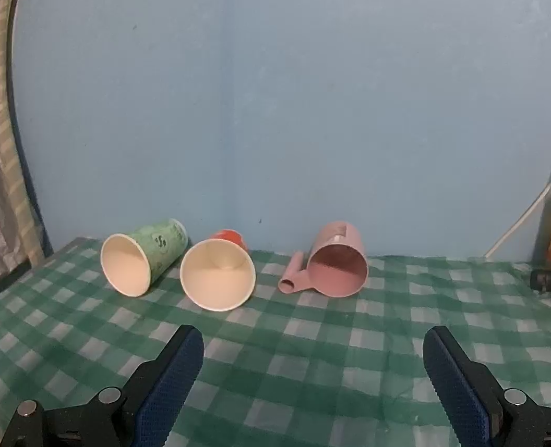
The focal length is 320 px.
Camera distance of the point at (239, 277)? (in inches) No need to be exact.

15 inches from the camera.

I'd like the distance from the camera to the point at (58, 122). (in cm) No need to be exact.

Estimated at 53 centimetres.

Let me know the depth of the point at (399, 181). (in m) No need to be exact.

That's 0.44 metres.

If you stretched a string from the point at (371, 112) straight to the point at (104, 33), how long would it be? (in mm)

Close to 487 millimetres.

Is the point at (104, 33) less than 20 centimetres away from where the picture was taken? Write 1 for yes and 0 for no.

0

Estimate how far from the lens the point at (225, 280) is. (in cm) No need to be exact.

Depth: 39 centimetres.

